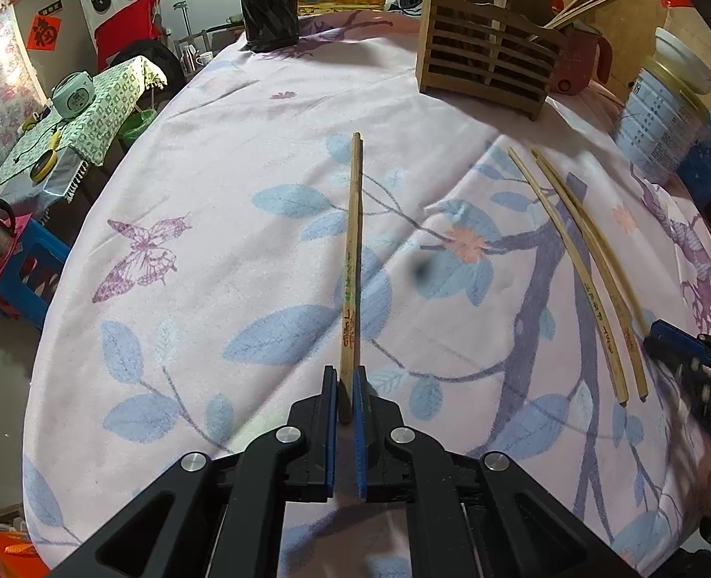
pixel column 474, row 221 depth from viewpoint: 7 inches
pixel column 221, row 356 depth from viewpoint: 5 inches
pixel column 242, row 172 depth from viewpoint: 7 inches
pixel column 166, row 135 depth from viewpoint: 8 inches
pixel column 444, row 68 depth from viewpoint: 9 inches
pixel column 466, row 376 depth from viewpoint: 5 inches
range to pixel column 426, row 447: 3 inches
